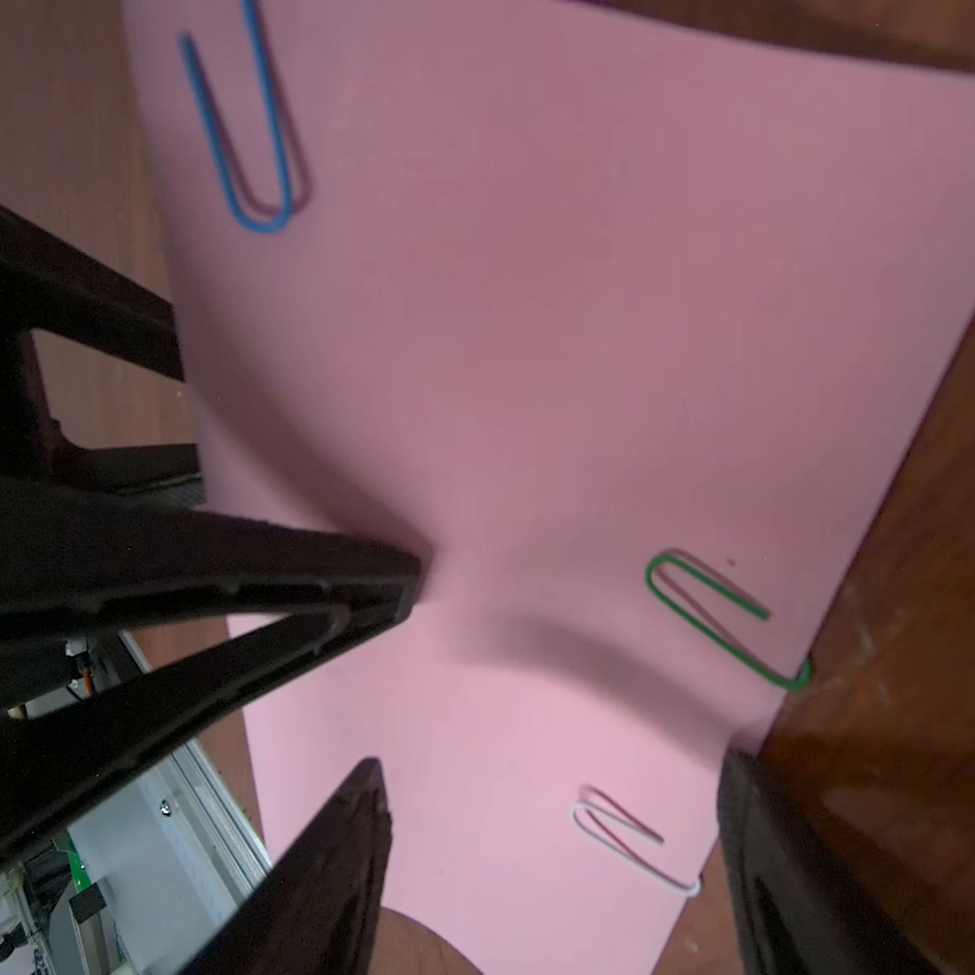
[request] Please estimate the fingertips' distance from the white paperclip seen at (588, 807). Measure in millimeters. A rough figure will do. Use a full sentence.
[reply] Measured from the fingertips, the white paperclip seen at (588, 807) is 27 millimetres away.
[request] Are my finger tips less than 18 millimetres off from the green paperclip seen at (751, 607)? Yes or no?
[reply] no
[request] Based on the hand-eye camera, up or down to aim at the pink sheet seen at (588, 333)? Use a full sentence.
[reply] Aiming the end effector at the pink sheet seen at (588, 333) requires, in the camera image, a move up.
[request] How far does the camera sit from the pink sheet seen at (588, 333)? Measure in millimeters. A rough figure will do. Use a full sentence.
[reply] The z-distance from the camera to the pink sheet seen at (588, 333) is 84 millimetres.
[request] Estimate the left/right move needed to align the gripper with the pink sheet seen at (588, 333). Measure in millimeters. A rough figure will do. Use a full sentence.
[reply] The lateral shift required before the jaws line up with the pink sheet seen at (588, 333) is 4 millimetres right.
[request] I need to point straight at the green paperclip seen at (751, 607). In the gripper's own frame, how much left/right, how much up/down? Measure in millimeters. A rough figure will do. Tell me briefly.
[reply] Move 30 millimetres right and 33 millimetres up.
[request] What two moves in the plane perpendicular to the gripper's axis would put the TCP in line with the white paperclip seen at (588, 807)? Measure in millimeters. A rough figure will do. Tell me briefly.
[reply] The gripper should go 6 millimetres right and 23 millimetres down.
